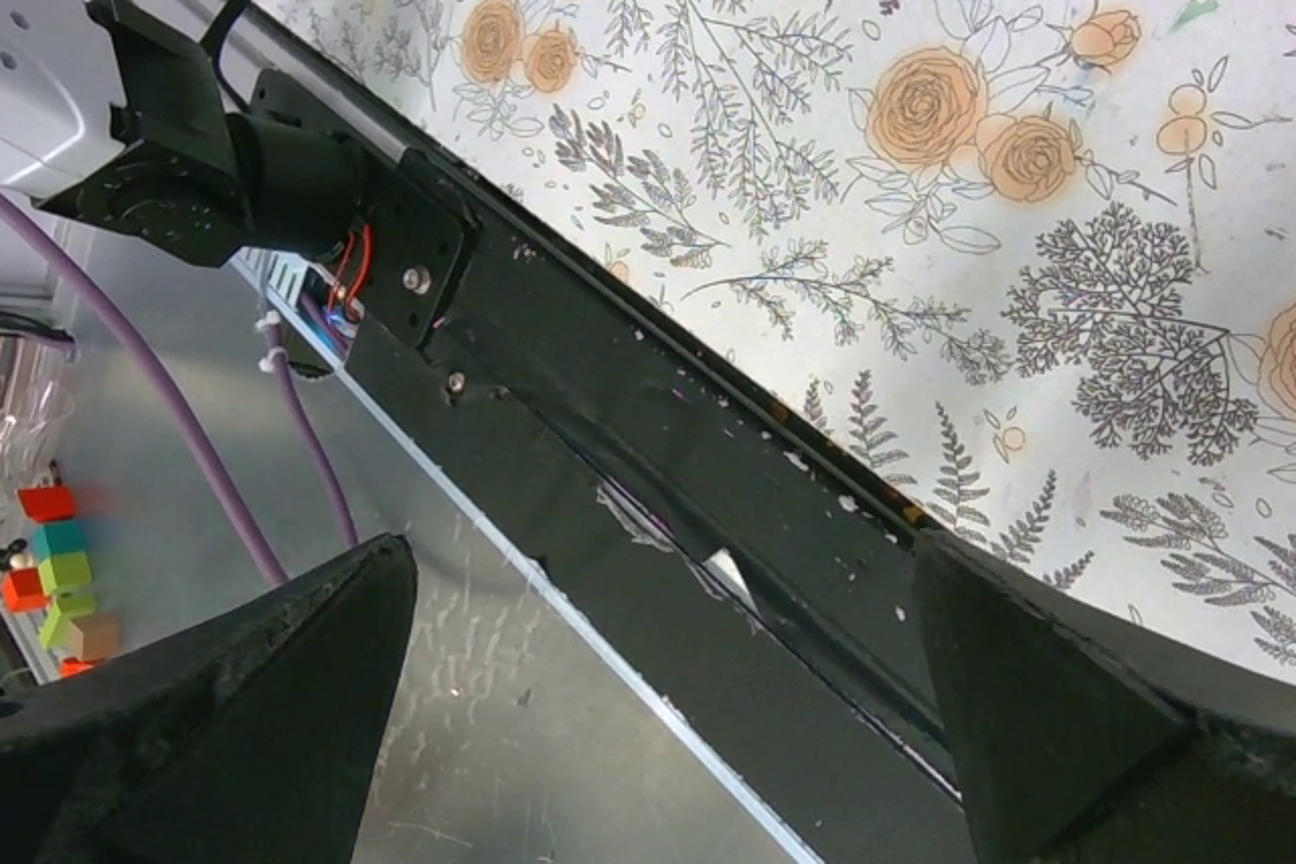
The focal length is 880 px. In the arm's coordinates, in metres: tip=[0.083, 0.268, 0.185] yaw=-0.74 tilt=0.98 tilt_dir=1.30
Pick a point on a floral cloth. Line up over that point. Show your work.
Floral cloth: pixel (1072, 207)
Where the gripper would land: (969, 478)
Error right in the picture ≈ 0.032 m
Error up in the picture ≈ 0.086 m
Picture right, in the arm's axes = (cos(yaw), sin(yaw)) = (cos(-0.74), sin(-0.74)) = (0.738, -0.674)
Picture up, in the arm's axes = (-sin(yaw), cos(yaw)) = (0.674, 0.738)
Move = error right * picture right + error up * picture up = 0.032 * (0.738, -0.674) + 0.086 * (0.674, 0.738) = (0.082, 0.042) m
Target = tip + move = (0.083, 0.268) + (0.082, 0.042) = (0.165, 0.310) m
Length of the move = sqrt(0.082^2 + 0.042^2) = 0.092 m
Lined up to begin with (within 0.02 m)? 0.092 >= 0.02, so no
